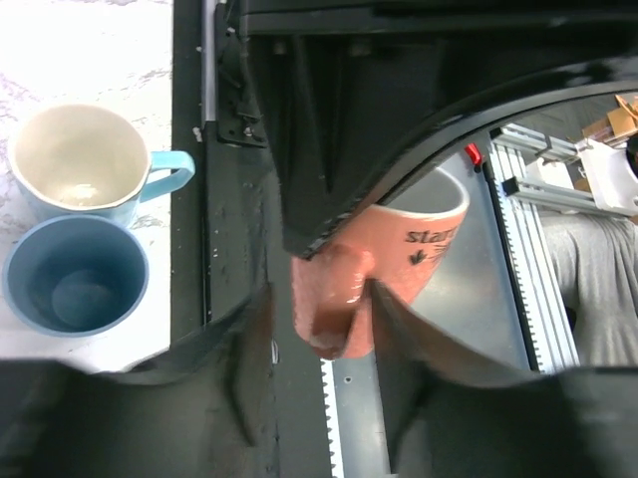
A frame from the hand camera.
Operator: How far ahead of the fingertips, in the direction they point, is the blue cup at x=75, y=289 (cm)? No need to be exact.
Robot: About 9 centimetres, forward only.
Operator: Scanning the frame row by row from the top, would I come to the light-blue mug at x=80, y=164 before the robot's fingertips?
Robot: Yes.
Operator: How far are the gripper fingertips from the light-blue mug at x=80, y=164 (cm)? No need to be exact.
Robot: 28 centimetres, roughly.
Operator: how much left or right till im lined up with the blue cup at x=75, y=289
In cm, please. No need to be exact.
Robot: Roughly 21 centimetres to the left for the blue cup at x=75, y=289.
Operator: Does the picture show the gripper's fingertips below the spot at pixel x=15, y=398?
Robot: No.
